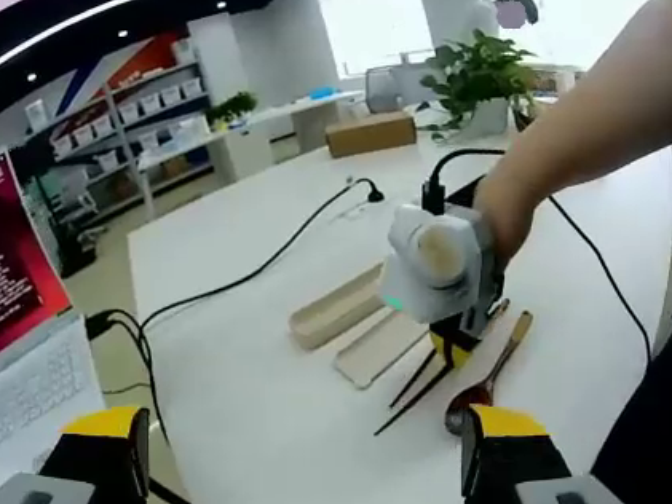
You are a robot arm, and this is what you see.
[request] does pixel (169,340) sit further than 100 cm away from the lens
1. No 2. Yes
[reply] 1
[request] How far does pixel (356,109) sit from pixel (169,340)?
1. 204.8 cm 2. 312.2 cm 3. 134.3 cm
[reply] 2
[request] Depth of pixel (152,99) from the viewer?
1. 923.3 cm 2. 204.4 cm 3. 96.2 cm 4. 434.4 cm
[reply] 4
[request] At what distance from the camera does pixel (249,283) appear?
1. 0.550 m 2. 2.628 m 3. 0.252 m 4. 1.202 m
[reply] 1
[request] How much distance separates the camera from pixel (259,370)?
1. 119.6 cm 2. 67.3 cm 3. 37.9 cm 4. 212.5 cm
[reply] 3
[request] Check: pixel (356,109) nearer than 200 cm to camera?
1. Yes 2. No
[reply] 2
